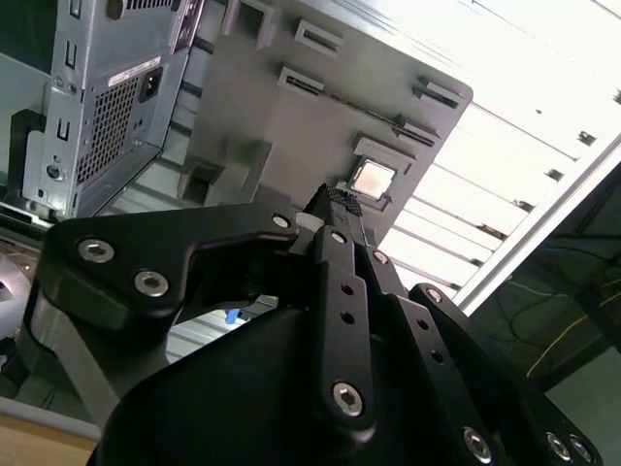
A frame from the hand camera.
The surface at <96, 322> lies at roughly 7 cm from the camera.
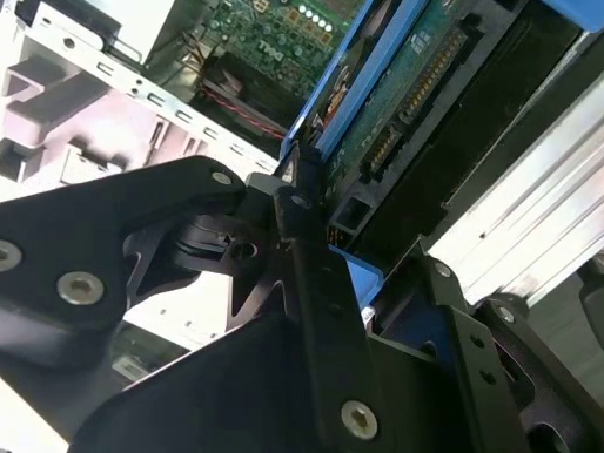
The surface at <400, 83> lies at roughly 12 cm from the camera.
